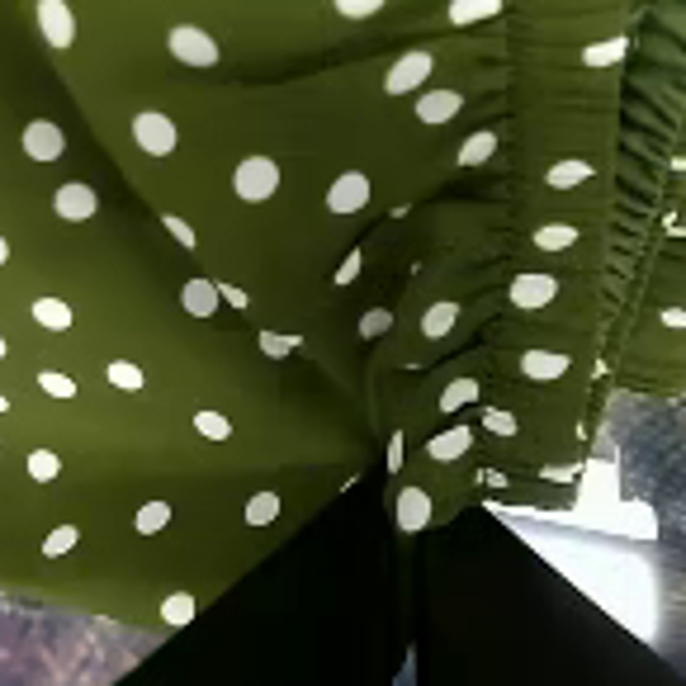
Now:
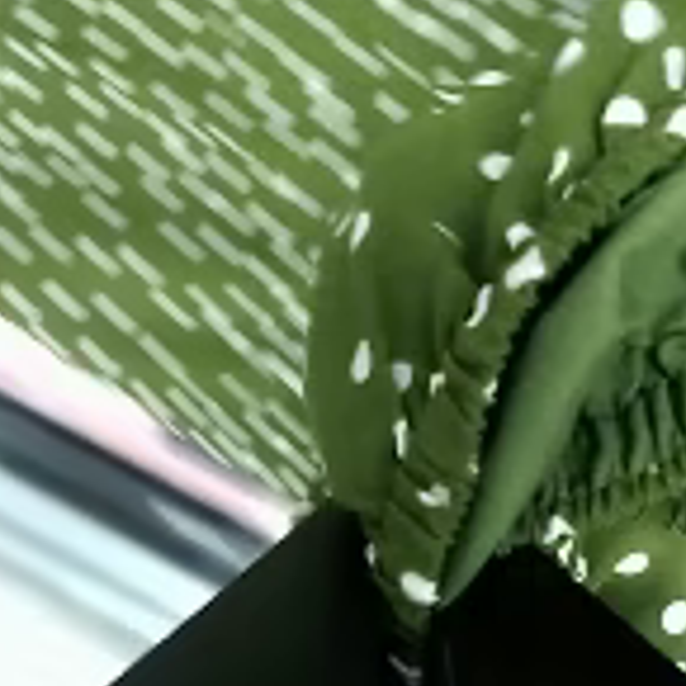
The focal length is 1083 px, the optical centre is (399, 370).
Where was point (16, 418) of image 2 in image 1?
out of view
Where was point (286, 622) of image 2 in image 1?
on the gripper
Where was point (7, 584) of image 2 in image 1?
out of view
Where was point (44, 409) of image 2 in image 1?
out of view
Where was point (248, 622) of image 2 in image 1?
on the gripper
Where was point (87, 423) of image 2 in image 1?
out of view
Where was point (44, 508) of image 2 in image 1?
out of view
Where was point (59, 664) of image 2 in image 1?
out of view
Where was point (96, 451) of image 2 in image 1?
out of view
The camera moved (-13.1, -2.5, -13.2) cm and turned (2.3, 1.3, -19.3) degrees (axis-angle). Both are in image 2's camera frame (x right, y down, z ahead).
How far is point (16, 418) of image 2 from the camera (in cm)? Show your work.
In image 1: out of view, so can't triangulate
Estimated depth ≈ 45.0 cm
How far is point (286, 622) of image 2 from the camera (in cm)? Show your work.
In image 1: it moves with the camera, so can't triangulate
Estimated depth ≈ 16.9 cm
